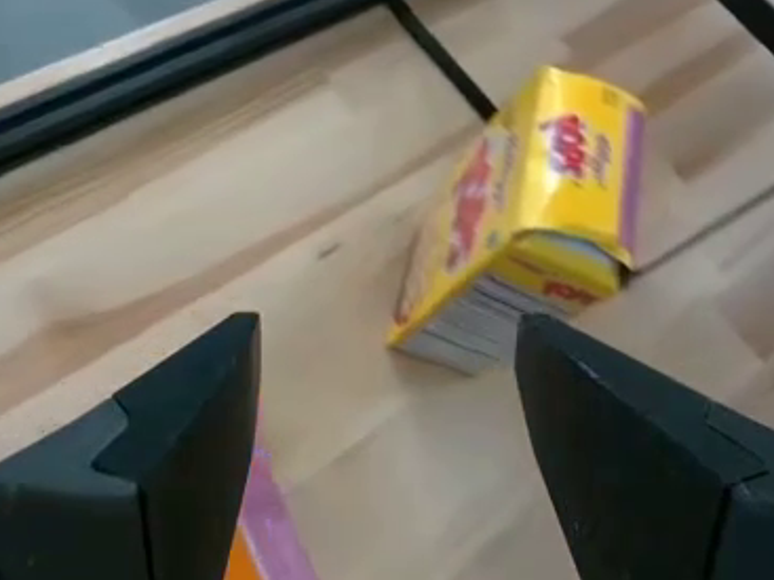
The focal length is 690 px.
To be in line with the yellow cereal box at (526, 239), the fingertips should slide 5 cm right.
